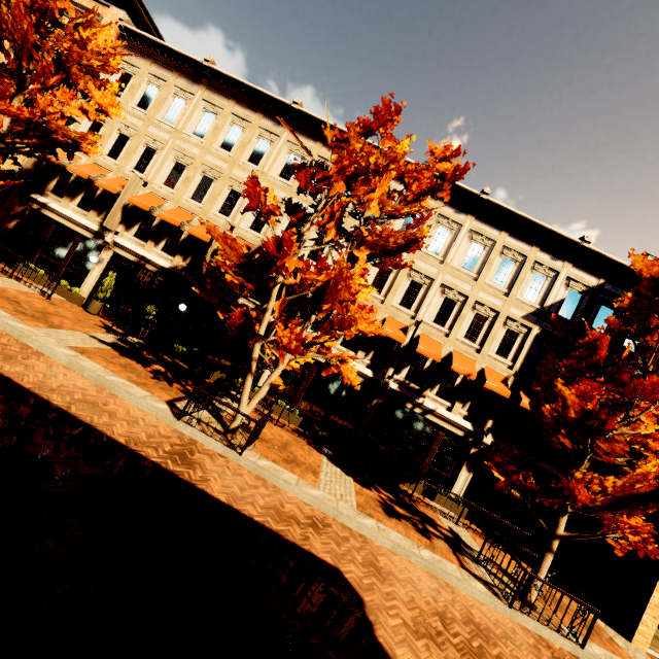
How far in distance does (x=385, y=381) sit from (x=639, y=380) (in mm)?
8511

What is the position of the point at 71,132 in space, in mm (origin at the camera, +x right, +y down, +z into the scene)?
(-8721, -6667, 11141)

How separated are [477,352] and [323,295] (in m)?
9.49

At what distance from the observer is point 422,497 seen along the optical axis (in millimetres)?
14062

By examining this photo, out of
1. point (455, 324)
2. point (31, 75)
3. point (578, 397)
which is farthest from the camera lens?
point (455, 324)

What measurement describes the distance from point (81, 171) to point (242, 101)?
8.44 m

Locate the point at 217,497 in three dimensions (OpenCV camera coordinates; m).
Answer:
(-2.31, 3.48, 6.81)

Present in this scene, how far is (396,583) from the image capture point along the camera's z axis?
714cm

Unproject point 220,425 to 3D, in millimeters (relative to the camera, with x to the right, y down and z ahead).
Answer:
(-3364, 2981, 10203)

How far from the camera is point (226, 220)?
15.2m

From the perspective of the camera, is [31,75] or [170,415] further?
[31,75]

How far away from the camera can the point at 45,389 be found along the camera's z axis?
24.4 ft

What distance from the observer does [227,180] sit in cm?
1642

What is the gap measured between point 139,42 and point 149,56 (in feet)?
2.66

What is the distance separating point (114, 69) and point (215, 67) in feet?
22.1

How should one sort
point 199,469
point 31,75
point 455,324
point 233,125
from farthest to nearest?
point 233,125
point 455,324
point 31,75
point 199,469

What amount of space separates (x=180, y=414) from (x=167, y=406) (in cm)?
91

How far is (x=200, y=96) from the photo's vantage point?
16766 mm

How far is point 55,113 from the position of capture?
33.3ft

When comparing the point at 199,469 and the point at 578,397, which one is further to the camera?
the point at 578,397

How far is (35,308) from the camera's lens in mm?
12078

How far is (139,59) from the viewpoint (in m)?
17.1
